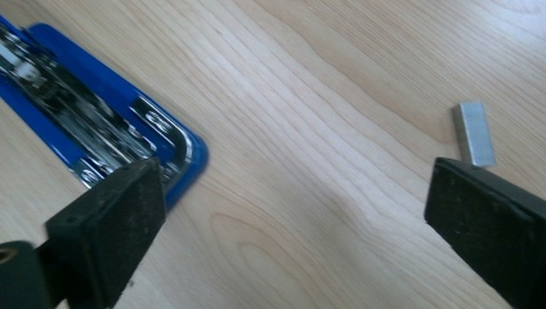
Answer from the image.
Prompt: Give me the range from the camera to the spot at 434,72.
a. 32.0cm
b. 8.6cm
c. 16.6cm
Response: c.

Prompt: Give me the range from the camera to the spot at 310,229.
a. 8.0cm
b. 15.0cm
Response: b.

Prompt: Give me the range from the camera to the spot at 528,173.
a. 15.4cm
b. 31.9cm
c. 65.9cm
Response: a.

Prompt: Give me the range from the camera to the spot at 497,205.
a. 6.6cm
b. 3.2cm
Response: a.

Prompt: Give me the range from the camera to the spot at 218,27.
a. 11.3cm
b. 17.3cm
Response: b.

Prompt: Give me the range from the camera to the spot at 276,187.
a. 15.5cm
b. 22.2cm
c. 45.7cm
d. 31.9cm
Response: a.

